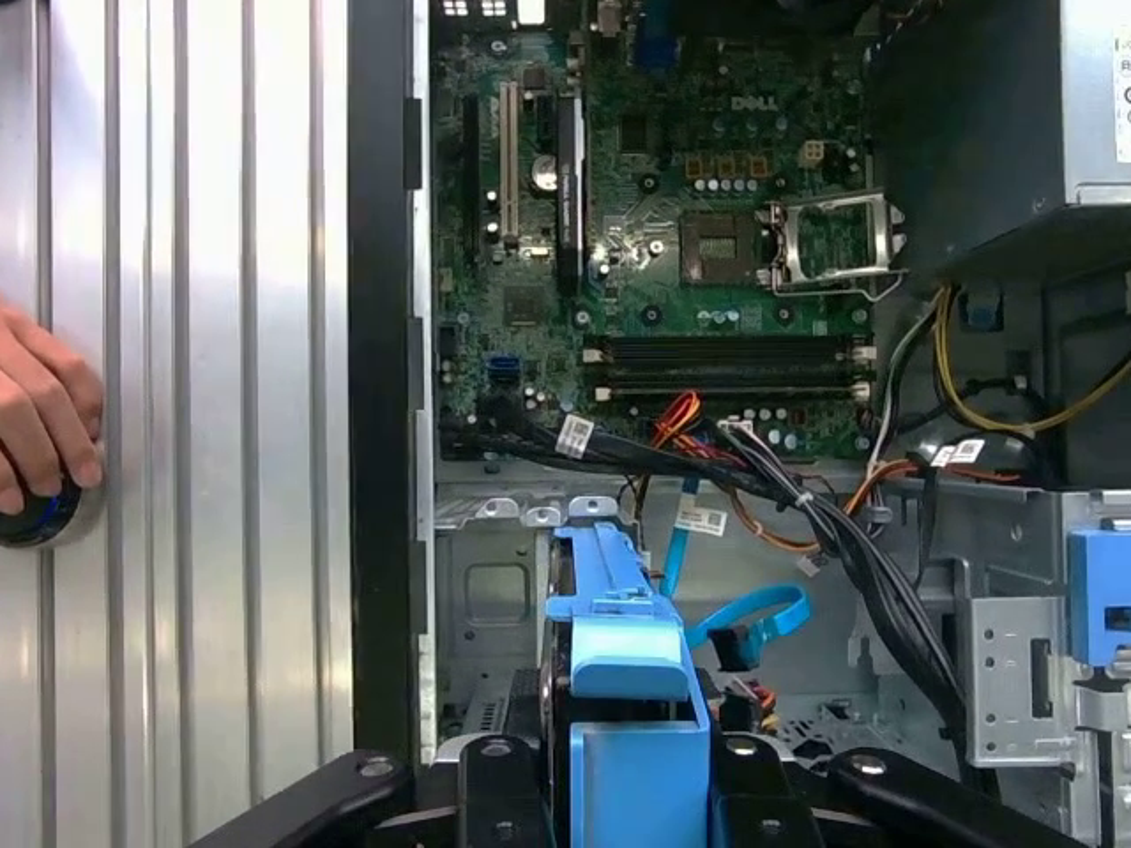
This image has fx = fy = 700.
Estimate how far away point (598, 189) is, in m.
0.396
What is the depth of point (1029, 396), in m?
0.403
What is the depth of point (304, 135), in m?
0.411
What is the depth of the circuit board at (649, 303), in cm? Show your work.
True span: about 20.7 cm
Opposite edges: (647, 432), (654, 70)
Span in the image = sqrt((654 - 647)^2 + (432 - 70)^2) = 362 px
Distance = focal length * true span / span in the image = 700 * 20.7 / 362 = 40.0 cm
